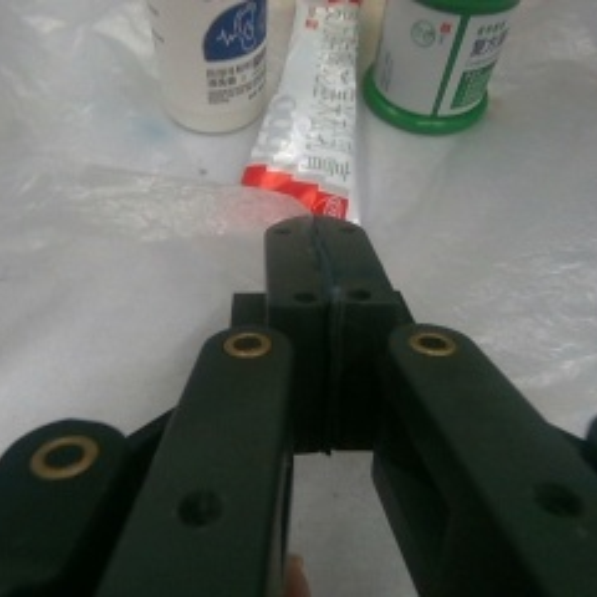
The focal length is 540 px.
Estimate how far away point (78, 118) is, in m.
0.158
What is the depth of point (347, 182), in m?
0.140
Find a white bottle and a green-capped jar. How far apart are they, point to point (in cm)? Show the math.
White bottle: at (210, 60), depth ≈ 13.9 cm
Green-capped jar: at (436, 63), depth ≈ 14.5 cm
Gap in the image plane ≈ 6.0 cm
Depth gap = 14.5 − 13.9 = 0.6 cm
Distance = √(gap in the image plane² + depth gap²) = √(6.0² + 0.6²) = 6.0 cm
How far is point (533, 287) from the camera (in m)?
0.133
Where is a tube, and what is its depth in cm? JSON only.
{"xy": [309, 105], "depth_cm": 14.9}
